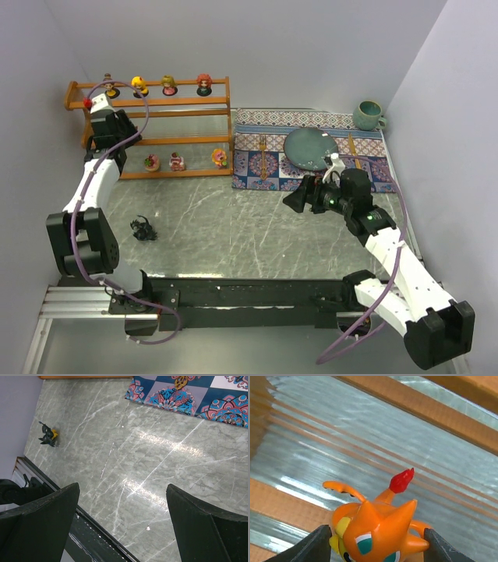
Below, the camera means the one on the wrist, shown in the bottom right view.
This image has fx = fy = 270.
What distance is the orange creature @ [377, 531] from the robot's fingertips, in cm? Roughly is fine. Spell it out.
Two centimetres

